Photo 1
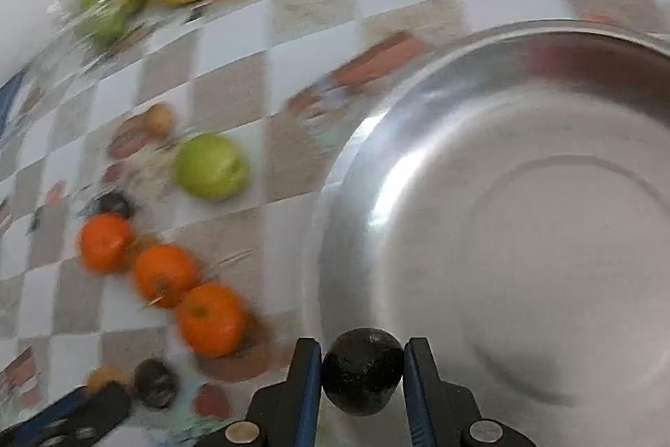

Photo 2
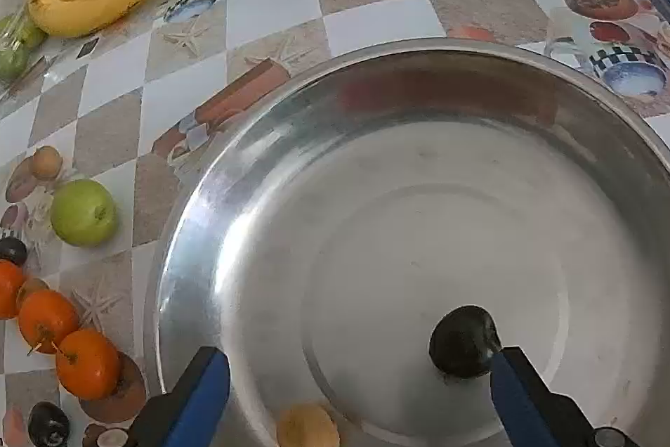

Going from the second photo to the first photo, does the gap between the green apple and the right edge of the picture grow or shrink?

shrink

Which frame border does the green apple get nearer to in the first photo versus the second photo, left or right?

right

